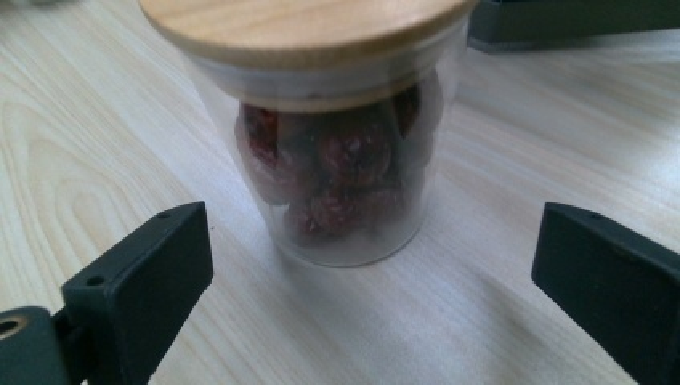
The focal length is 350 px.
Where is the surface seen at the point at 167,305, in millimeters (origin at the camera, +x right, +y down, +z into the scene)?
(-35, 23, 69)

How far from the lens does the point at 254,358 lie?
108mm

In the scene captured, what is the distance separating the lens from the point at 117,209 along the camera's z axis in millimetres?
143

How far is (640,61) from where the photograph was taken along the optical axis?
178 mm

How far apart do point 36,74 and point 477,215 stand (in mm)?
251

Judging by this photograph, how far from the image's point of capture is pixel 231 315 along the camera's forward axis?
0.382ft

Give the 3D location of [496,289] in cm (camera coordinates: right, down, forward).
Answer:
(5.2, 3.2, 11.6)

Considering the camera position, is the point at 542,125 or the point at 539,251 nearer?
the point at 539,251

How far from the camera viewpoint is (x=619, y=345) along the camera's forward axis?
0.07 m

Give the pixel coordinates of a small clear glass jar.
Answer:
[337,161]

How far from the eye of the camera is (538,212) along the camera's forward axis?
0.13 metres

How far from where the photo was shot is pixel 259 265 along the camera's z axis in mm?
126

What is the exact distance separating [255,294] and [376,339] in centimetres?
4.3

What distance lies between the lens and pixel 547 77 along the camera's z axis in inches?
6.84

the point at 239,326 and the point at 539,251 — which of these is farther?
the point at 239,326

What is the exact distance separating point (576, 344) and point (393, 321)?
56mm

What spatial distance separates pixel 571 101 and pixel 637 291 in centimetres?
12.8
